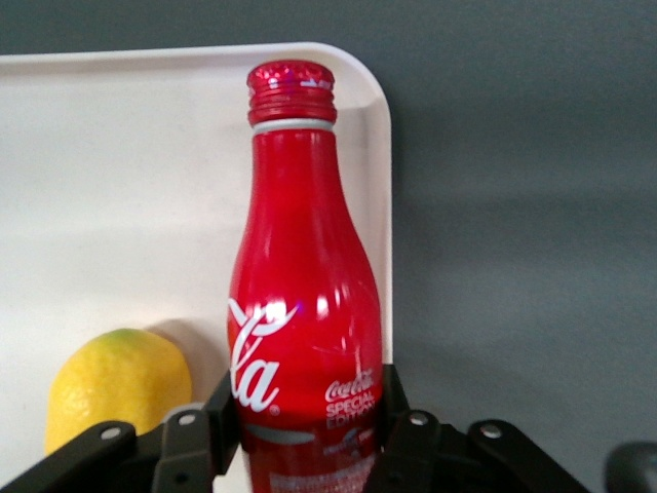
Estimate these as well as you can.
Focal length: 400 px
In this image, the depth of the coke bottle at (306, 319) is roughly 4 inches.
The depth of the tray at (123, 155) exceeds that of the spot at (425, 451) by 4 inches.
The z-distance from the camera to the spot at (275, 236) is 4 inches.
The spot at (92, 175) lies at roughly 7 inches from the camera.
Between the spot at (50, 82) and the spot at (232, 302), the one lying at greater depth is the spot at (50, 82).
